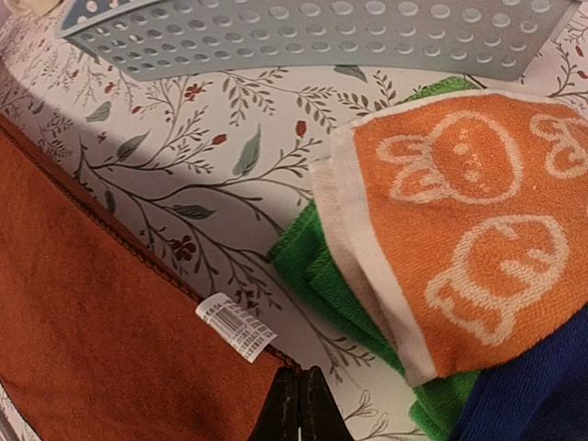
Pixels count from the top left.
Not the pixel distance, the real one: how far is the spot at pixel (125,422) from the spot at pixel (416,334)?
7.3 inches.
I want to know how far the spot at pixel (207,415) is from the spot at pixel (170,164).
6.1 inches.
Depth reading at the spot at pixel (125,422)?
6.0 inches.
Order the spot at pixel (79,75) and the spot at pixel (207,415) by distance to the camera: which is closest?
The spot at pixel (207,415).
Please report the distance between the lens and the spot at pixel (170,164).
7.4 inches.
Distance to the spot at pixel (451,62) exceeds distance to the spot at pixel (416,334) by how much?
1.6 inches.
